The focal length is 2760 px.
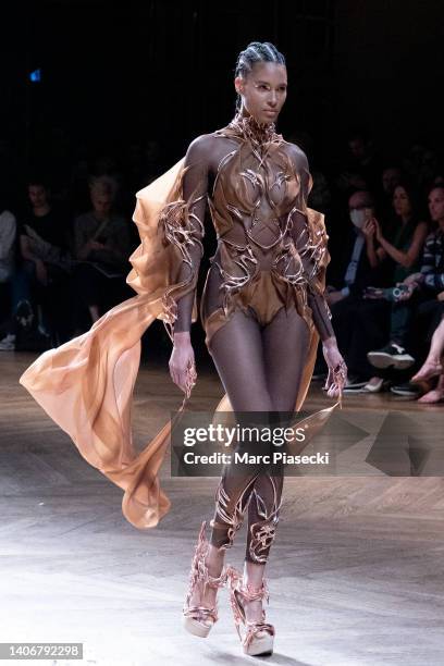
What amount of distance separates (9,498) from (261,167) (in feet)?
11.0

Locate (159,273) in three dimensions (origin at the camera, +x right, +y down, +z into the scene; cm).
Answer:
(-15, -15, 683)

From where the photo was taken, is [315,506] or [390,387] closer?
[315,506]

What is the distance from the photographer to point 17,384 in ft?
49.4

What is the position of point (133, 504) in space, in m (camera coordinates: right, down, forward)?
(-0.23, 0.44, 7.08)

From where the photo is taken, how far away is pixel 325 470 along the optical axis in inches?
424

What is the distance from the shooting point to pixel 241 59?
6.61 meters

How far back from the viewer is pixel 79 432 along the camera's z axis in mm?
7035

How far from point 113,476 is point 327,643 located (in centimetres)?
83

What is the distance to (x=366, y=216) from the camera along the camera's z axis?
50.7 ft

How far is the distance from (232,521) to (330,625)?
418 mm

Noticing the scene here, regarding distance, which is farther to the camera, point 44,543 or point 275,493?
point 44,543

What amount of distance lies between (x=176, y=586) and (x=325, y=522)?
1.56 meters

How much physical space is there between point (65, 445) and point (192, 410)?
1.73 metres

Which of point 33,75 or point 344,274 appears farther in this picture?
point 33,75

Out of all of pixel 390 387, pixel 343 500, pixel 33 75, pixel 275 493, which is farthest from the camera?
pixel 33 75

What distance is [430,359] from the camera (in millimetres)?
14008

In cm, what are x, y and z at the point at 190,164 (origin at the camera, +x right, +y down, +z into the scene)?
(-7, -40, 657)

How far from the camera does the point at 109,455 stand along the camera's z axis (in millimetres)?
7047

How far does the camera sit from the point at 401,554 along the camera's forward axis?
325 inches

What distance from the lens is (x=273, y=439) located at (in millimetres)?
6441

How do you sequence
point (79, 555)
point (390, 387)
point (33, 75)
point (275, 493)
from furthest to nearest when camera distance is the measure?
point (33, 75), point (390, 387), point (79, 555), point (275, 493)

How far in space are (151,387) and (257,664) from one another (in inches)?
343
